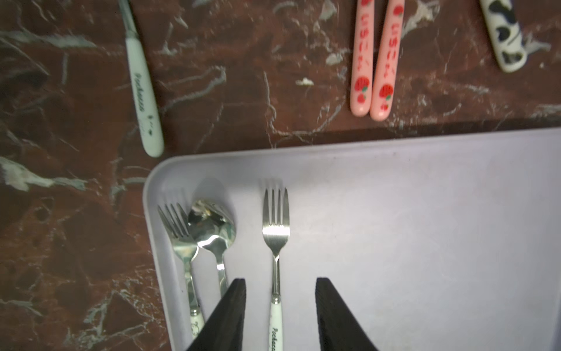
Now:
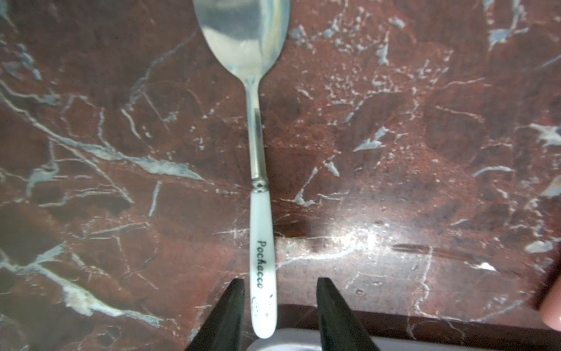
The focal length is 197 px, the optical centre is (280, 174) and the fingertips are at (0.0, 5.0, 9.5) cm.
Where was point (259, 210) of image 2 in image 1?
[132, 51]
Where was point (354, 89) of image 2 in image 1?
out of view
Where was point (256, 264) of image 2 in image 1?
[137, 93]
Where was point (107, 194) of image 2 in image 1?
[29, 71]
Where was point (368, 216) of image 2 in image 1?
[215, 55]
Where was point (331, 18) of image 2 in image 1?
out of view
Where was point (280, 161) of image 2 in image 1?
[146, 22]
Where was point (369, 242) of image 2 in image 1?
[222, 77]
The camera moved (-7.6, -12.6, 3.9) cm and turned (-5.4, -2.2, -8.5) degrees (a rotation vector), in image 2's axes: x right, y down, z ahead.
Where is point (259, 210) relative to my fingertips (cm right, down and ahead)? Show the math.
In image 1: (132, 51)
Lens distortion: small
Corrected for the turn = (132, 51) rotated by (5.4, 2.2, 8.5) degrees = (155, 6)
Parallax in y = 6 - 210 = -204 px
Pixels from centre = 6 - 174 = -168 px
Depth = (focal length × move down - pixels from centre × move ahead) / parallax = (197 × (-12.6) - (-168) × 3.9) / (-204) = (-2482.2 - (-655.2)) / (-204) = -1827 / (-204) = 9.0 cm
Right of the camera = (x - centre x) × depth / focal length = (259 - 280) × 9.0 / 197 = -1.0 cm
Down from the camera = (y - centre y) × depth / focal length = (210 - 174) × 9.0 / 197 = 1.6 cm
Offset = (right, down, depth) - fingertips = (-1.0, 1.6, 9.0) - (0.0, 5.0, 9.5) = (-1.0, -3.4, -0.5) cm
Would closing now pinch that exact spot? no
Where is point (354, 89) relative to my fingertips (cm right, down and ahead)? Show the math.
In image 1: out of view, so can't triangulate
Depth by eye ≈ 8.8 cm
Right of the camera ≈ 3.3 cm
Down from the camera ≈ -3.6 cm
Offset = (right, down, depth) - fingertips = (3.3, -3.6, 8.8) - (0.0, 5.0, 9.5) = (3.3, -8.6, -0.7) cm
Would closing now pinch that exact spot? no
